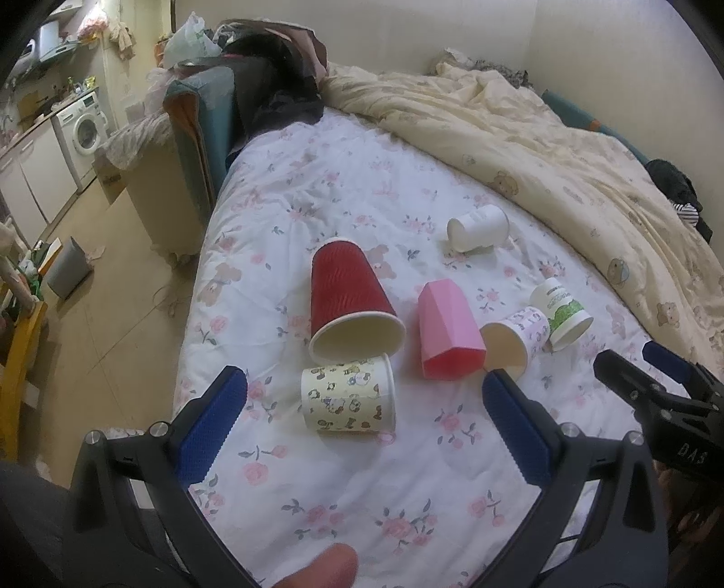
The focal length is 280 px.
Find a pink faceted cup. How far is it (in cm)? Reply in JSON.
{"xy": [446, 330], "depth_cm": 24.5}
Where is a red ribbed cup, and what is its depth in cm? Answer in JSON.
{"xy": [349, 299], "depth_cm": 23.2}
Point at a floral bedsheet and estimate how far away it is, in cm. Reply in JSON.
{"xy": [317, 475], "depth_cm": 19.2}
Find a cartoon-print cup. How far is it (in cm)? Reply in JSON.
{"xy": [349, 398], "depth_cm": 19.6}
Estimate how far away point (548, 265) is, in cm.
39.0
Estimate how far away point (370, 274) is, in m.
0.266
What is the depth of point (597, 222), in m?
0.379
